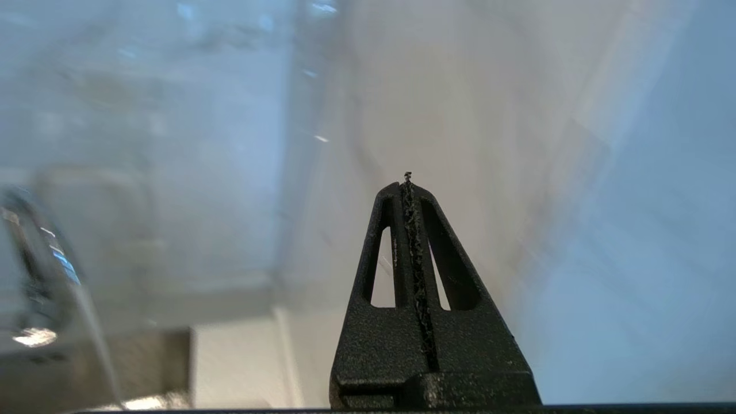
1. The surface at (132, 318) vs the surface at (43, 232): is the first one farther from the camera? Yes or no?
yes
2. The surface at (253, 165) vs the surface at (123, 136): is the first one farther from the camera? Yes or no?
yes
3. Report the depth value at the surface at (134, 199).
0.739 m
